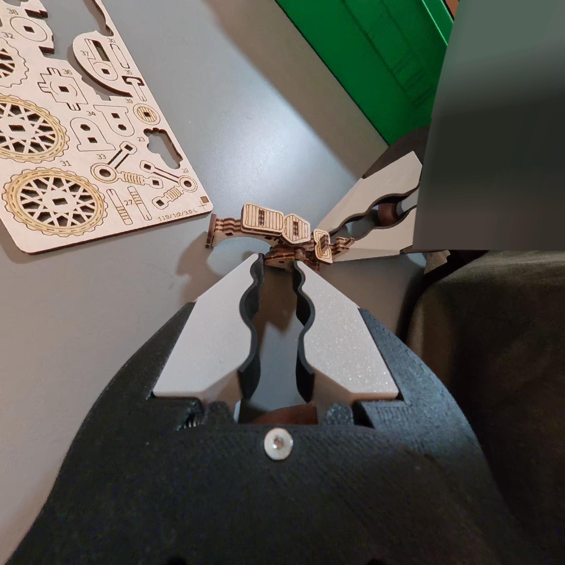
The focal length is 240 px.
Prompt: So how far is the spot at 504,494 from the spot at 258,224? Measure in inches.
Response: 8.8 in

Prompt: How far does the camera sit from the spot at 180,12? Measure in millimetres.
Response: 185 mm

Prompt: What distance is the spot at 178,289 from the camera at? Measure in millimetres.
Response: 128 mm

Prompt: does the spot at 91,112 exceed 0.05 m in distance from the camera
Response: yes

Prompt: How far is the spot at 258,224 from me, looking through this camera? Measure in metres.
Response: 0.127 m

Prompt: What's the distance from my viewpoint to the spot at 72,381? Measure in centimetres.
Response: 9.5 cm

